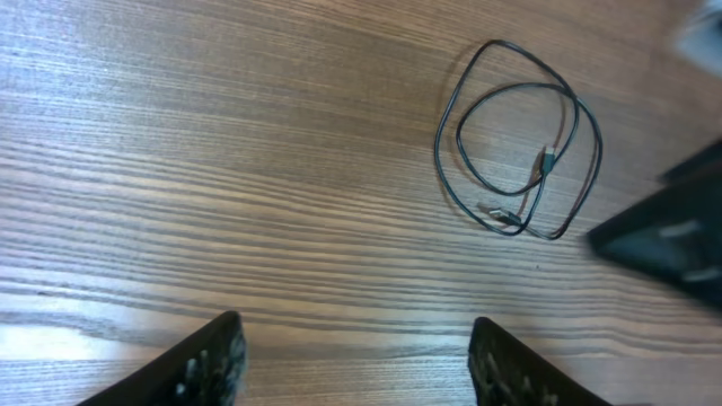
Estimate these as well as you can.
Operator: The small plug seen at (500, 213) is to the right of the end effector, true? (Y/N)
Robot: Y
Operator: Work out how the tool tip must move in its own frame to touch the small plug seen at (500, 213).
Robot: right by 125 mm, down by 80 mm and forward by 221 mm
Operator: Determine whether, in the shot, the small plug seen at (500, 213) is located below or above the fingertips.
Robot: above
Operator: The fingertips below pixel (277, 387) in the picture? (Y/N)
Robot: N
